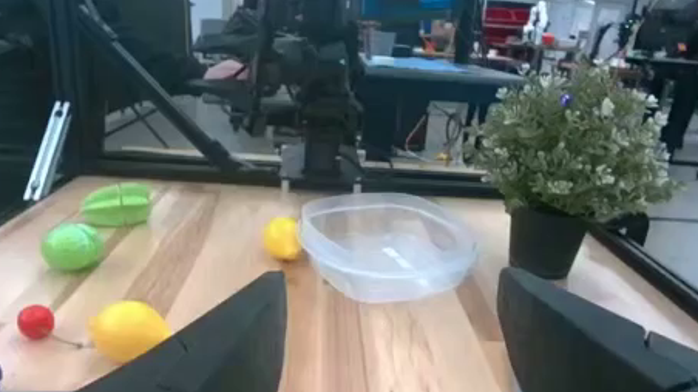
Let me know the depth of pixel (x=47, y=306). Measure in cm.
41.9 cm.
At what distance from the camera does pixel (x=65, y=218) appear? Measure in cm.
58.8 cm.
What is the distance between the camera and pixel (x=694, y=19)? Measure in cm.
373.4 cm.
Verify: pixel (x=39, y=253) has smaller depth from the camera than pixel (x=36, y=337).
Nope.
Give an estimate of the distance between pixel (x=522, y=209) and pixel (x=47, y=306). Measure in cm.
44.7 cm.
